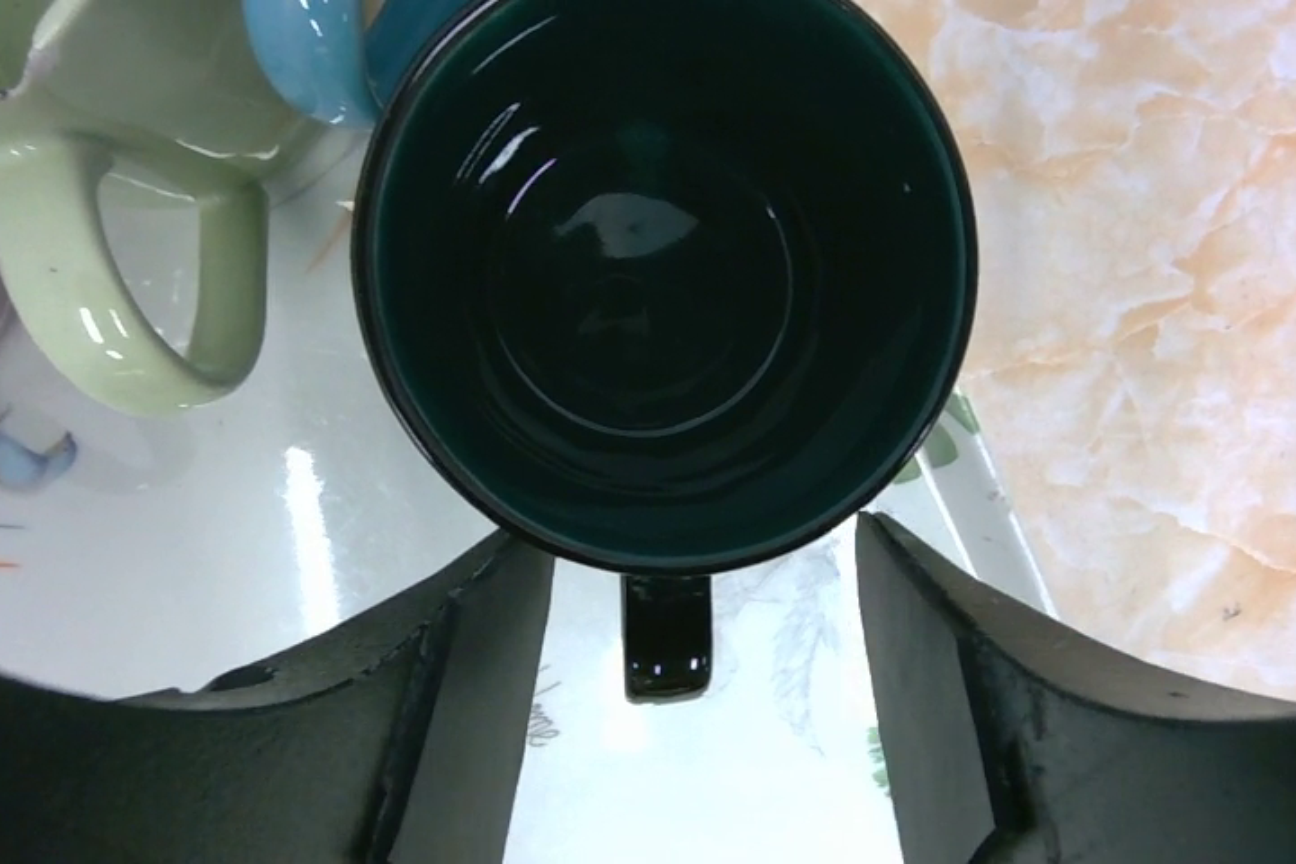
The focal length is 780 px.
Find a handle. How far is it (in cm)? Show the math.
Pixel: (666, 645)
Endpoints: (623, 639), (711, 639)
Apparent size = 711 - 623 = 88 px
Physical size ~ 1.5 cm
Depth = focal length * physical size / apparent size = 780 * 1.5 / 88 = 13.3 cm
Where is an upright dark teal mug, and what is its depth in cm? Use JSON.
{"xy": [665, 270], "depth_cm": 14.2}
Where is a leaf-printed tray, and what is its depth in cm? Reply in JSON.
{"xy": [197, 594], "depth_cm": 19.3}
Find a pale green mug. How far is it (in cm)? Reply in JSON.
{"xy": [49, 249], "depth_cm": 10.3}
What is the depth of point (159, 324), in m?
0.180
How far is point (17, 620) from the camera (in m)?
0.189
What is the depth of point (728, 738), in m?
0.219
